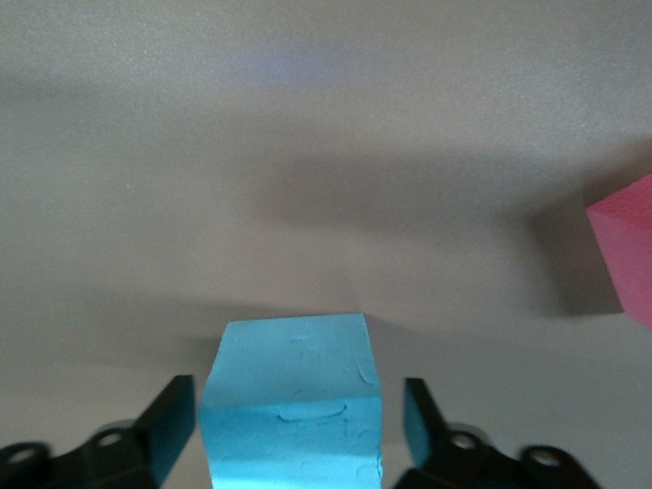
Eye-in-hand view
The nearer to the camera, of pixel (275, 256) and the block @ (292, 402), is the block @ (292, 402).
The nearer to the camera, of pixel (189, 397) and pixel (329, 420), is pixel (329, 420).
The nearer to the camera, of pixel (152, 361) and pixel (133, 156), is pixel (133, 156).
The nearer to the camera, of pixel (40, 415) and pixel (66, 459), is pixel (66, 459).
The distance separating the block @ (292, 402) and pixel (152, 361) is roughly 4 inches.
distance from pixel (329, 420) to pixel (66, 459) is roughly 3 inches
